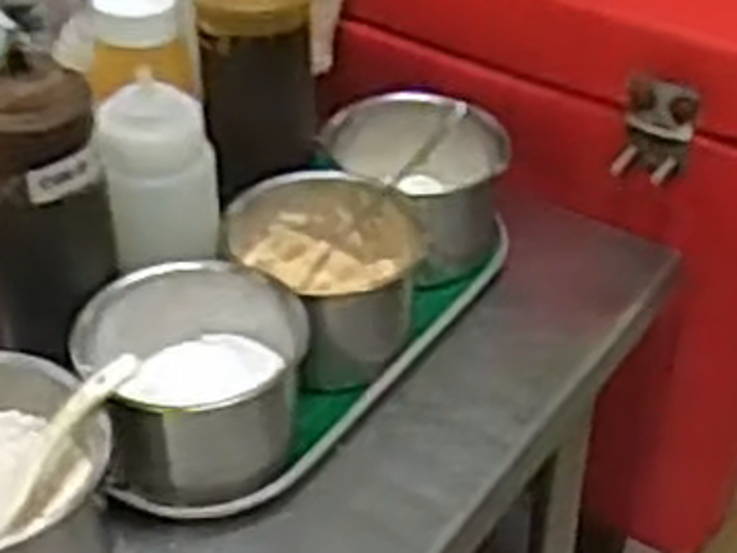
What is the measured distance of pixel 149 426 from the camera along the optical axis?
0.772 m

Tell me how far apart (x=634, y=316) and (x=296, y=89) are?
27.2 cm

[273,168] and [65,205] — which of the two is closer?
[65,205]

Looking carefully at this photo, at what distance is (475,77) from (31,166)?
1.369ft

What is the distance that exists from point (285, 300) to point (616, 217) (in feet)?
1.188

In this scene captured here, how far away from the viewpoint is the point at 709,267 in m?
1.073

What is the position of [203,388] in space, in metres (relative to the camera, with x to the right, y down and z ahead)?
(-0.093, 0.064, 0.820)

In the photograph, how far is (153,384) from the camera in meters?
0.827

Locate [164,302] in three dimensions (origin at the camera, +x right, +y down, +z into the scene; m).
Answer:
(-0.112, 0.015, 0.802)

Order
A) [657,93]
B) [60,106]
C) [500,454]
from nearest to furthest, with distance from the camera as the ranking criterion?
1. [60,106]
2. [500,454]
3. [657,93]

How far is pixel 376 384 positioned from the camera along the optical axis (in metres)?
0.855

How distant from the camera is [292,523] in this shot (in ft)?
2.611

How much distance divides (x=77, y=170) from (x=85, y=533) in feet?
0.604

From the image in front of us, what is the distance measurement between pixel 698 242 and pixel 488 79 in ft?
0.656

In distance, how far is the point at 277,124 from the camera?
2.855ft

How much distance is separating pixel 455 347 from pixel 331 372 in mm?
98

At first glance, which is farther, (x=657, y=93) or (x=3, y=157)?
(x=657, y=93)

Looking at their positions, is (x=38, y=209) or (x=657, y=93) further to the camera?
(x=657, y=93)

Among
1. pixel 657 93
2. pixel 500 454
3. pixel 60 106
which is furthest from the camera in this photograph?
pixel 657 93

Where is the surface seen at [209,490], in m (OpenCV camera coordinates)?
(-0.086, 0.117, 0.781)

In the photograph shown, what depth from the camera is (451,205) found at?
0.924 meters

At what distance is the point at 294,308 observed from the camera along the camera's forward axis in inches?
30.81

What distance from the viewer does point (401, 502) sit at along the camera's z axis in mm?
797
